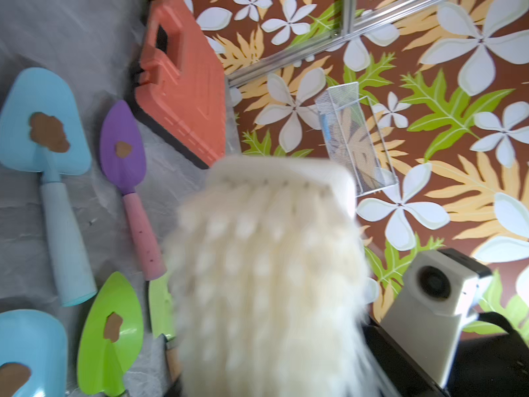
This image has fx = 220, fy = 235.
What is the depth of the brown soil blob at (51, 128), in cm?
20.5
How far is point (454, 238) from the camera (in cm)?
58.3
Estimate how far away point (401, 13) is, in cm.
62.9
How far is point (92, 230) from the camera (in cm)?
23.7
